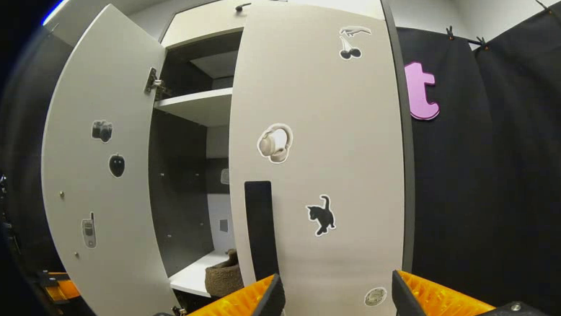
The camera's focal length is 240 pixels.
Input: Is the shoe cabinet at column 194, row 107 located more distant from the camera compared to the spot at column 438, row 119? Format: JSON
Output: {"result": false}
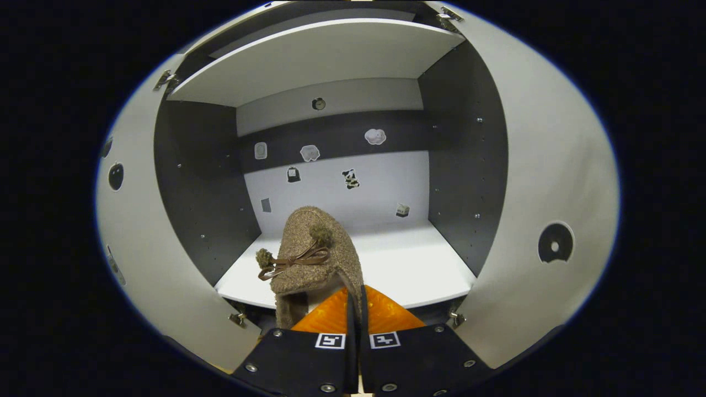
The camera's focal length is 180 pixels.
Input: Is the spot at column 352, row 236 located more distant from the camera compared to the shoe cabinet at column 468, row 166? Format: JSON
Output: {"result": true}
